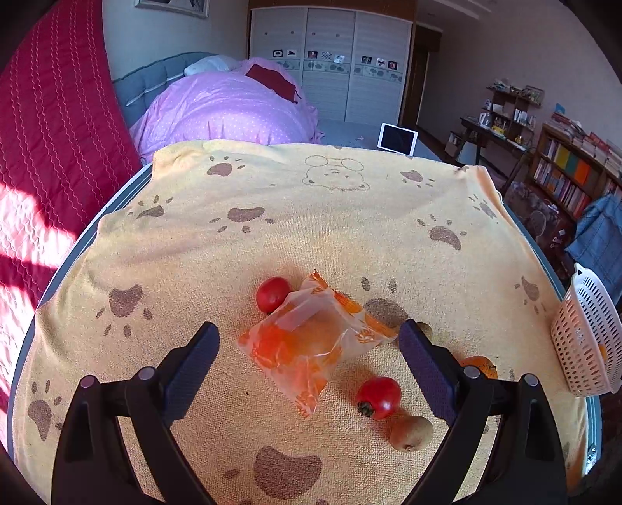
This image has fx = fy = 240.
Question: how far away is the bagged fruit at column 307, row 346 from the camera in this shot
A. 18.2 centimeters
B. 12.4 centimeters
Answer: B

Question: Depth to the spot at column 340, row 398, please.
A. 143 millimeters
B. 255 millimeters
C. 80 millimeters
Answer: A

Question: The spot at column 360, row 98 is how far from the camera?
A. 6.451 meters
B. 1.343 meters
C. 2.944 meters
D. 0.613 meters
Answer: C

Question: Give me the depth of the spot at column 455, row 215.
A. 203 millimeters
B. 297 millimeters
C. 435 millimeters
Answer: B

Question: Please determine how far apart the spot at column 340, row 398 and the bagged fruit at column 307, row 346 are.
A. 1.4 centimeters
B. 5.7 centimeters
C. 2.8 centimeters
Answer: B

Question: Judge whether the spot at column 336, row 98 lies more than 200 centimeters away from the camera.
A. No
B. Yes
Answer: B

